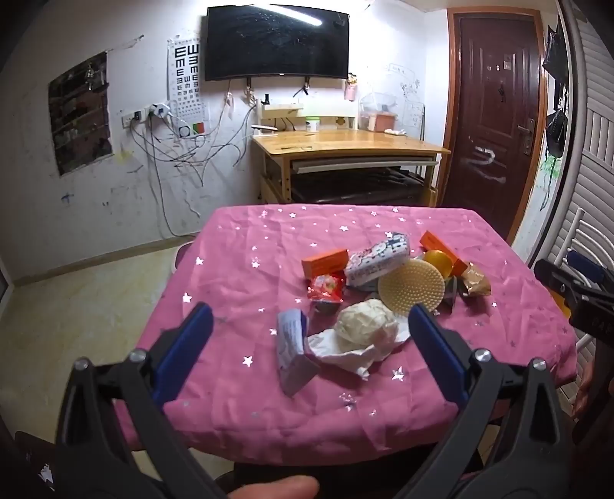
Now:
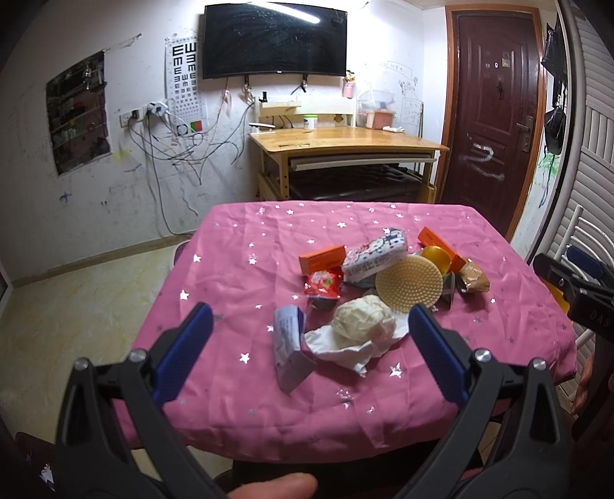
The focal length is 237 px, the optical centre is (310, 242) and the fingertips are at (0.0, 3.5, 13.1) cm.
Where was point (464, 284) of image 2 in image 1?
[466, 288]
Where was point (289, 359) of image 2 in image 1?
[293, 362]
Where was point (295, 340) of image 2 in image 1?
[298, 344]
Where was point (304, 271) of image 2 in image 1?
[307, 274]
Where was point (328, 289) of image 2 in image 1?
[331, 293]
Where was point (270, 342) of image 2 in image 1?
[273, 345]
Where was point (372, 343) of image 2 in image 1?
[375, 347]
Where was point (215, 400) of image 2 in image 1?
[218, 403]
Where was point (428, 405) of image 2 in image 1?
[430, 408]
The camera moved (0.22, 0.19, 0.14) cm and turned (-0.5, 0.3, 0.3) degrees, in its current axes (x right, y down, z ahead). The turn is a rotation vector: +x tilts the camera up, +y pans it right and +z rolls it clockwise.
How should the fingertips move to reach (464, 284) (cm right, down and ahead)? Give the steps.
Match in image 1: (466, 288)
Lens distortion: too large to triangulate
Depth ≈ 24.4 cm
Right of the camera ≈ 18.9 cm
Down from the camera ≈ 5.2 cm
From the fingertips = (right, down, depth) - fingertips = (18.9, 5.2, 24.4) - (0.0, 3.5, 13.1) = (18.9, 1.7, 11.3) cm
If I closed now, would that point be between the fingertips? no
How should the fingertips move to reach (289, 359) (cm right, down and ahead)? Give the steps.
Match in image 1: (293, 362)
Lens distortion: small
With the camera's turn undone = (293, 362) rotated by (0.5, -0.3, -0.3) degrees = (292, 360)
Parallax in x = 292 - 289 = 3 px, too small to triangulate
Depth ≈ 16.0 cm
Right of the camera ≈ -1.6 cm
Down from the camera ≈ 8.7 cm
From the fingertips = (right, down, depth) - fingertips = (-1.6, 8.7, 16.0) - (0.0, 3.5, 13.1) = (-1.6, 5.2, 2.9) cm
If I closed now, would that point be between the fingertips? no
